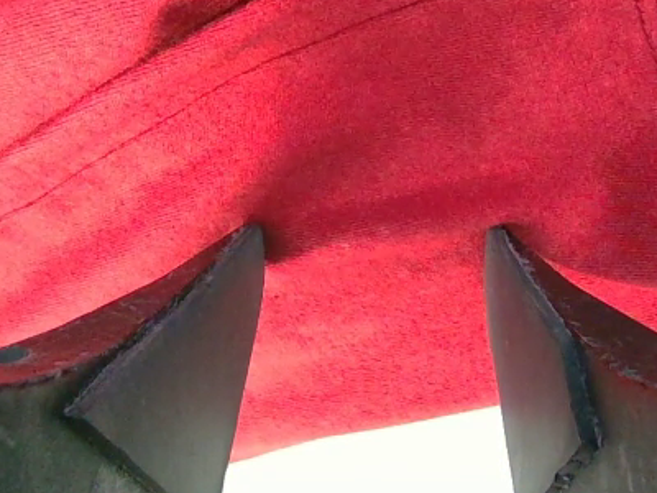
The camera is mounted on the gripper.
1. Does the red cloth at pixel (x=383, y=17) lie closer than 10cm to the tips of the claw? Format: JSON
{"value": true}
